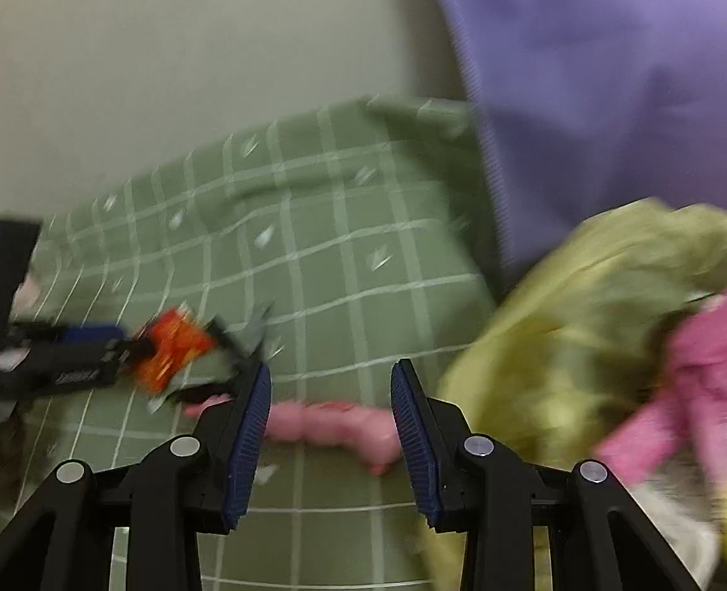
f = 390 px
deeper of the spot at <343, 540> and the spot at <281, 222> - the spot at <281, 222>
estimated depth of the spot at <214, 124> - 34.1cm
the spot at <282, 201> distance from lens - 34.0cm
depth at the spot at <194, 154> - 34.6cm
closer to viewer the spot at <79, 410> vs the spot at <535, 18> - the spot at <535, 18>
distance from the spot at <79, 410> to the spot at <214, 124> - 30.1cm
